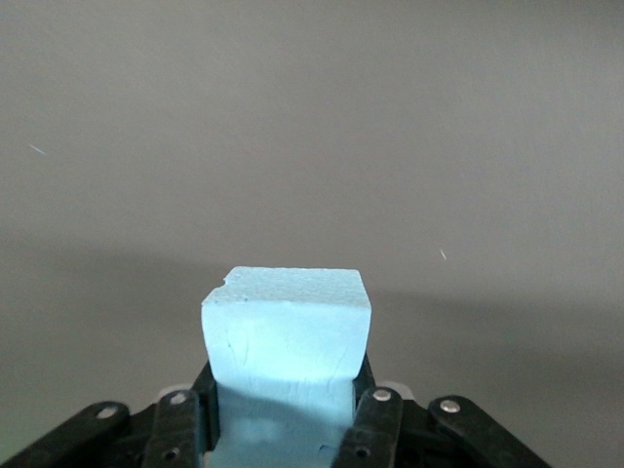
Is the distance from the camera to the light blue block at (289, 322) greater than the distance to the surface at (261, 53)? (Y/N) N
I'm trying to tell which is farther from the camera, the surface at (262, 350) or the surface at (251, 223). Answer in a sentence. Between the surface at (262, 350) and the surface at (251, 223), the more distant from the lens is the surface at (251, 223).
How far off is the surface at (426, 130) from whoever took this picture, in meters? Answer in a sentence. The estimated depth of the surface at (426, 130) from the camera is 0.366 metres.
Estimate the distance from the camera to the surface at (303, 112). (Unit: meters) Answer in a sentence. Relative to the camera, the surface at (303, 112) sits at a depth of 0.369 metres.
